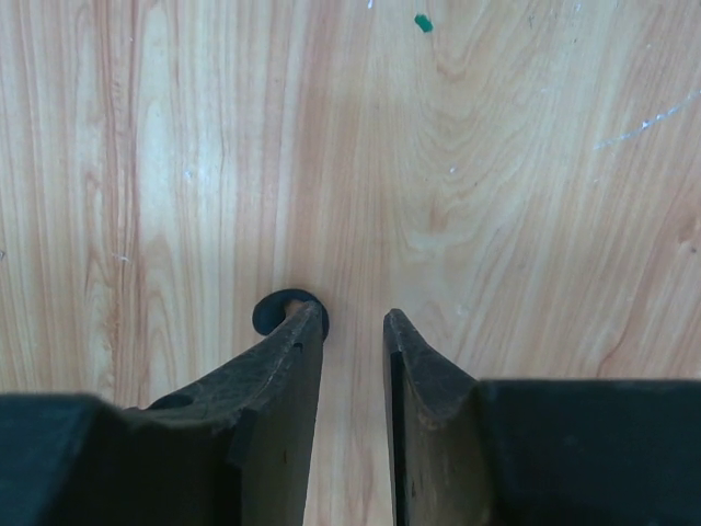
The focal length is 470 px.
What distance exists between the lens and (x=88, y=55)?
0.479ft

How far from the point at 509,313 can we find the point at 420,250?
4.3cm

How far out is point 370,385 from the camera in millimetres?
185

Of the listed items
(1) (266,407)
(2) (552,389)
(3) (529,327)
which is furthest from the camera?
(3) (529,327)

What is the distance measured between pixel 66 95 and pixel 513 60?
0.462ft

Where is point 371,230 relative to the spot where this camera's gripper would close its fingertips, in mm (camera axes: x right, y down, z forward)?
(7, -28, 14)

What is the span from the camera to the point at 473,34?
5.56 inches

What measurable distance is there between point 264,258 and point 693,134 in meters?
0.15

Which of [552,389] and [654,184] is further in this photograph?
[654,184]

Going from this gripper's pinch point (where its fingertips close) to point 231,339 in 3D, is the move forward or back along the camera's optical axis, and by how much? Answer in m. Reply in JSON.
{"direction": "forward", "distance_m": 0.029}

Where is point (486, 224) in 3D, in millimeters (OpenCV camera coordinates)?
(48, -14, 162)

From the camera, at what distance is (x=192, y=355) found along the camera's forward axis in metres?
0.18

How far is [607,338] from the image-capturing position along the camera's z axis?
0.18 metres

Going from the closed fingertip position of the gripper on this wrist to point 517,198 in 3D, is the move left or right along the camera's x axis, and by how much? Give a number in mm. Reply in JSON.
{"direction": "right", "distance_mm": 57}

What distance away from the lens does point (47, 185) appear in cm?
16.0

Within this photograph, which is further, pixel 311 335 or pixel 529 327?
pixel 529 327

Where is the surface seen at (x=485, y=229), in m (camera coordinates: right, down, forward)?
(0.047, -0.012, 0.162)

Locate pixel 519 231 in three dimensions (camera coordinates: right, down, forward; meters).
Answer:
(0.060, -0.011, 0.162)

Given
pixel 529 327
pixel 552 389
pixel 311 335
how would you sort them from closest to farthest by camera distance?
pixel 552 389
pixel 311 335
pixel 529 327

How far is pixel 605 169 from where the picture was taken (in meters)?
0.15

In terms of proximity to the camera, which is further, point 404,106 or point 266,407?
point 404,106

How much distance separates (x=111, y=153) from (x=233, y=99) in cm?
4.5

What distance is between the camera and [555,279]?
0.17m

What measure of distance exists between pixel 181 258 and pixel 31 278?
0.182 ft

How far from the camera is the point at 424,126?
0.15 m

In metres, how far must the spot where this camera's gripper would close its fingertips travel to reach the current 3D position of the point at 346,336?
0.03

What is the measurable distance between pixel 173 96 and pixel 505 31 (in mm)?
105
